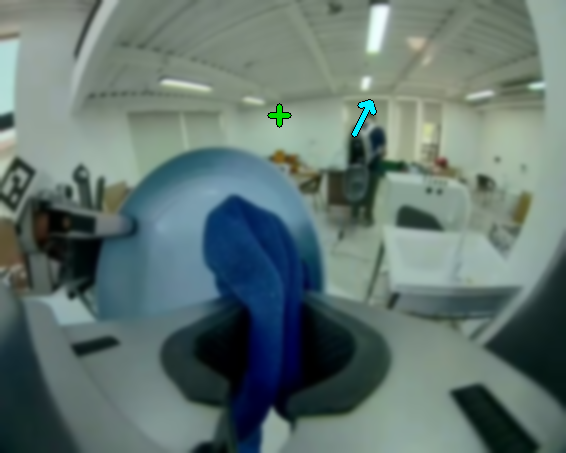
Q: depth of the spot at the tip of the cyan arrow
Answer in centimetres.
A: 400 centimetres.
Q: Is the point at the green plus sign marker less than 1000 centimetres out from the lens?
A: Yep.
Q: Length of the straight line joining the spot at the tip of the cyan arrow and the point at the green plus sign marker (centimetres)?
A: 295 centimetres.
